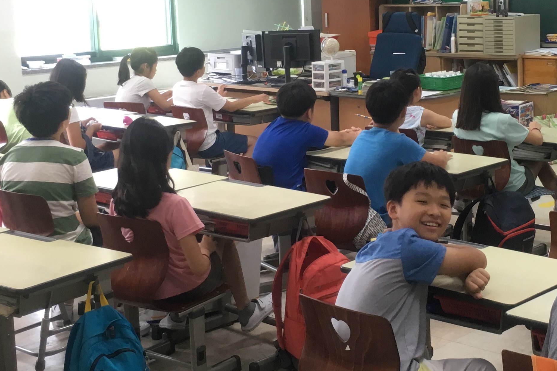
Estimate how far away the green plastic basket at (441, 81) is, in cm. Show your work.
Opposite edges: (420, 82), (462, 80)
Physical span ≈ 32.3 cm
Span in the image = √((462 − 420)² + (82 − 80)²) = 42 px
Focal length ≈ 920 px
Depth = focal length × physical span ÷ span in the image = 920 × 32.3 ÷ 42 = 707.5 cm
